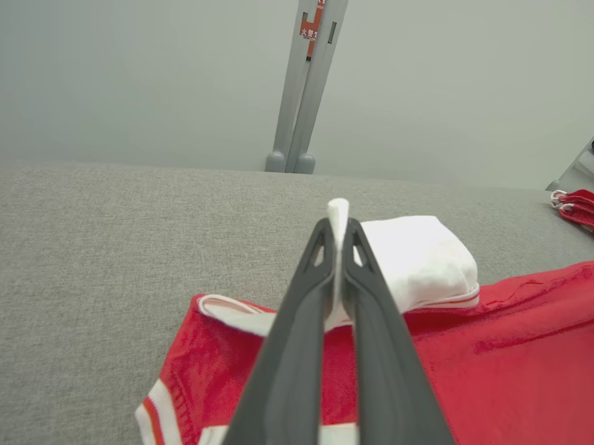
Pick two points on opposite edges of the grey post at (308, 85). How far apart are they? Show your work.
True size ~ 7.6 cm
Edge pixels: (284, 81), (323, 89)
Size in the image = sqrt((323 - 284)**2 + (89 - 81)**2) = 40 px
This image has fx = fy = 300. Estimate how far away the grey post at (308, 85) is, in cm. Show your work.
Depth = focal length * true size / size in the image = 300 * 7.6 / 40 = 57.0 cm
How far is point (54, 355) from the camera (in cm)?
14.4
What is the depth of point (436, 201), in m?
0.385
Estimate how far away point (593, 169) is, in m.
2.073
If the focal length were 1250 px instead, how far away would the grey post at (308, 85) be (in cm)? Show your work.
Depth = focal length * true size / size in the image = 1250 * 7.6 / 40 = 237.5 cm
